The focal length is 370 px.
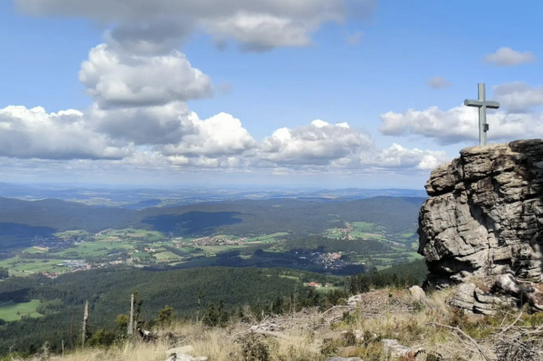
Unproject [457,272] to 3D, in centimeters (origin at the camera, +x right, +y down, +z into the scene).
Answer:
(786, 390, 1562)

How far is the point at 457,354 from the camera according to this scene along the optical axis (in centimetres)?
725

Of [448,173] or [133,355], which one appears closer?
[133,355]

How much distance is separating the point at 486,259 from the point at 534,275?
187cm

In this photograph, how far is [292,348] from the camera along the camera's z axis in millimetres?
8672

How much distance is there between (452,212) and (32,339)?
92388 millimetres

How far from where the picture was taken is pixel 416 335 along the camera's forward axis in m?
9.46

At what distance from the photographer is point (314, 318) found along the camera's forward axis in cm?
1270

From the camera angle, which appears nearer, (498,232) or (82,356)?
(82,356)

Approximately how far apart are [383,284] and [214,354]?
129 ft

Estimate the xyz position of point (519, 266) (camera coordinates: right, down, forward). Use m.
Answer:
(8.95, 3.10, 13.33)

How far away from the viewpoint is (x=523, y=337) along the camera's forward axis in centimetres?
805

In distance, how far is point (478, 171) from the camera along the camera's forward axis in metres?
15.3

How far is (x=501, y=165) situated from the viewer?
1468 centimetres

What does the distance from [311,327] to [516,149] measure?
10.9 metres

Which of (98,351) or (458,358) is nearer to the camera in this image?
(458,358)

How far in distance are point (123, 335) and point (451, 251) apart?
517 inches

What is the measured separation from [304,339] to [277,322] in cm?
273

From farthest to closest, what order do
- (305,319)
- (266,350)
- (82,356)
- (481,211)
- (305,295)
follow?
1. (305,295)
2. (481,211)
3. (305,319)
4. (82,356)
5. (266,350)

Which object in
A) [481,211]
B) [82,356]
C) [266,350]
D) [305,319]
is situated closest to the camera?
[266,350]

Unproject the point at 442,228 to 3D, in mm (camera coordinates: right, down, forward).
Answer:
(7573, 2118, 16328)

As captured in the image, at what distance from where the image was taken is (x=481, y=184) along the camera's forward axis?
15055 millimetres

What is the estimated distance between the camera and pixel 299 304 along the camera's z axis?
37.0 metres
